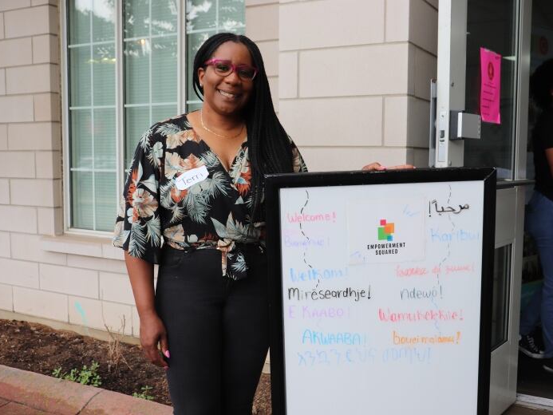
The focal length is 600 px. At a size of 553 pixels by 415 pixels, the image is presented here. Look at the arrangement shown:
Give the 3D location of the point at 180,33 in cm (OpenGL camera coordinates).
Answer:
(-68, 123, -428)

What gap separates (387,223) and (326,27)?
5.20 feet

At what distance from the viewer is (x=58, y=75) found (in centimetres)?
485

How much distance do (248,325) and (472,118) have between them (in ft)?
4.55

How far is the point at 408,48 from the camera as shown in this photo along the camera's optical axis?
9.46 feet

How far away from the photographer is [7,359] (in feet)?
14.1

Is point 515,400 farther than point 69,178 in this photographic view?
No

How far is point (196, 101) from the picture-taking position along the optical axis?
433 cm

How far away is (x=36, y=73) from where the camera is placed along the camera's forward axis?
4.84 meters

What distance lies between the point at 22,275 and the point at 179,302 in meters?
3.62

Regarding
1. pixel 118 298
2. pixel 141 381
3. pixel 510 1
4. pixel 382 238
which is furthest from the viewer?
pixel 118 298

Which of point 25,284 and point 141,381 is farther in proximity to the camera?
point 25,284

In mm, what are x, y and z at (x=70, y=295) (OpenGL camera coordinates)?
(-1643, -704, -4844)

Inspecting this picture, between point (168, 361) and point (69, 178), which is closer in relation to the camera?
point (168, 361)

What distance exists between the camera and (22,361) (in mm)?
4265

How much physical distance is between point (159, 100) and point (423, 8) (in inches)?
86.2

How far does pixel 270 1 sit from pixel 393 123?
52.4 inches

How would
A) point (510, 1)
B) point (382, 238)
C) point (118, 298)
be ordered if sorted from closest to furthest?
point (382, 238) < point (510, 1) < point (118, 298)

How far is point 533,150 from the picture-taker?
3.91 metres

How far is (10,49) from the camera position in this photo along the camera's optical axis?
16.2 ft

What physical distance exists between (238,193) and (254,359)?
581mm

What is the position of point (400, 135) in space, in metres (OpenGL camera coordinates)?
(0.61, 0.35, -2.93)

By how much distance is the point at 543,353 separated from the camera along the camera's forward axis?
3.98 metres
